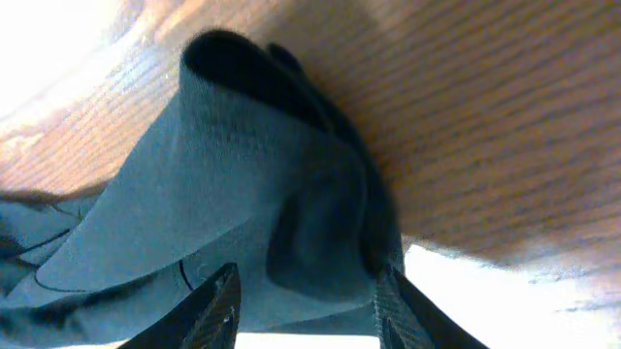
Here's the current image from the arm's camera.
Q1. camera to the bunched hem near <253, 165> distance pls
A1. It's 80 millimetres away.

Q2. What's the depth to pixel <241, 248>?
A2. It's about 130 millimetres away.

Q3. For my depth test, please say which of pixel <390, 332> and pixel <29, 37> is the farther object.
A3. Pixel <29, 37> sits farther back.

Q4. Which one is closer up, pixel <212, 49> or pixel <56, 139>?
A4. That would be pixel <212, 49>.

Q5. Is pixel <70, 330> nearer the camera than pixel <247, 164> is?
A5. No

